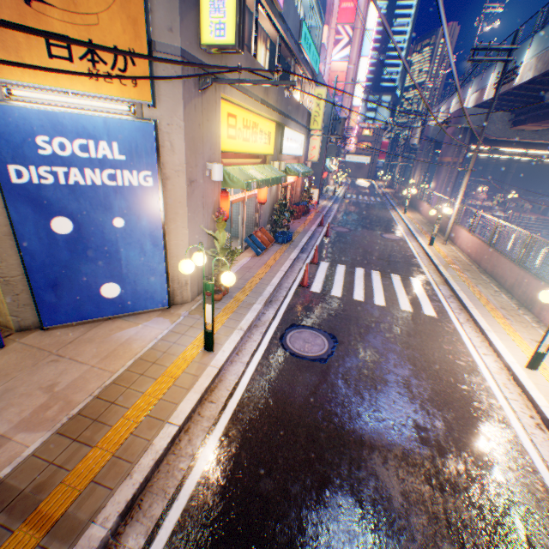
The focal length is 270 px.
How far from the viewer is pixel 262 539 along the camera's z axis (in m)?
3.33

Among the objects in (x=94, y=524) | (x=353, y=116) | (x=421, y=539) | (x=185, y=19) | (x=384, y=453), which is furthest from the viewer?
(x=353, y=116)

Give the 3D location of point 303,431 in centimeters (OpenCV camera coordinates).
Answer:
(49, 268, 468)

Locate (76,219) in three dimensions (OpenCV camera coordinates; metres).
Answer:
(-4.01, -1.12, 5.57)

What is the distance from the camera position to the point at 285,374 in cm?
586

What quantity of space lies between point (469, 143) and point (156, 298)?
32267 millimetres

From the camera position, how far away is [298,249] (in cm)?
1307

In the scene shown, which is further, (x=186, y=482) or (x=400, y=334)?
(x=400, y=334)

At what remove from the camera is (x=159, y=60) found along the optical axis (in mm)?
2646

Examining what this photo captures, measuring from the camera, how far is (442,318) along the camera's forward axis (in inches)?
340

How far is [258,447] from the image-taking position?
4.36 metres

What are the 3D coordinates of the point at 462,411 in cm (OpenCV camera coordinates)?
(368, 268, 537)

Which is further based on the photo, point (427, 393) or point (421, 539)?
point (427, 393)

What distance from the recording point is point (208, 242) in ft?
26.5

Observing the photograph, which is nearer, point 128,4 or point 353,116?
point 128,4

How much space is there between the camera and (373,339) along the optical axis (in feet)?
24.0

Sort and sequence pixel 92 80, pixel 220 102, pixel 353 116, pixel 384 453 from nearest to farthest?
1. pixel 384 453
2. pixel 92 80
3. pixel 220 102
4. pixel 353 116

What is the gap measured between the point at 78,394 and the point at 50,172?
159 inches

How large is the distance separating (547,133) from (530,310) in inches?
988

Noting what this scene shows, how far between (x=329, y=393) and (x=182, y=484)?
2.97 meters

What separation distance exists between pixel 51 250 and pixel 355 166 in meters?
76.5

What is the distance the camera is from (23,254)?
17.6 feet

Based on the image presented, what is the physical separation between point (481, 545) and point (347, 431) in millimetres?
1988
